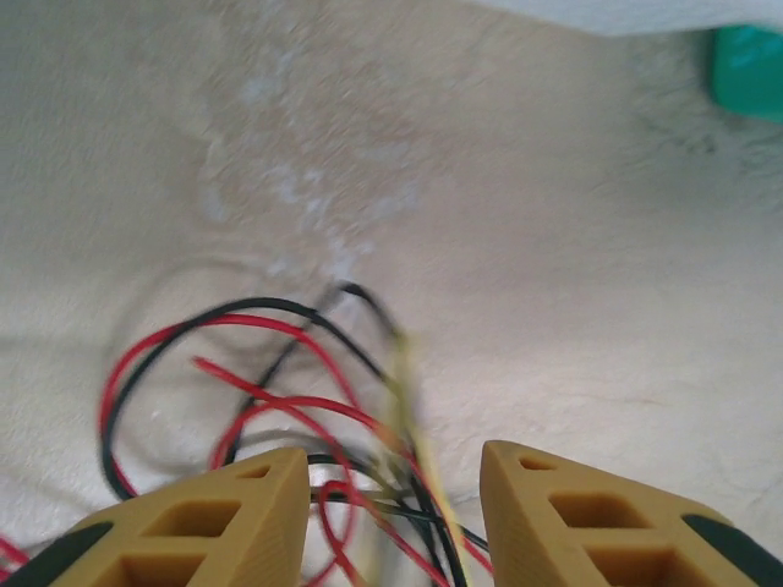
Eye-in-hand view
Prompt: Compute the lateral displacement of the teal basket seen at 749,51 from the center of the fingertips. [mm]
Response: right 166 millimeters

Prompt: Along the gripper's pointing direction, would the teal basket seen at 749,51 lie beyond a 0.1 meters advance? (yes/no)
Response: yes

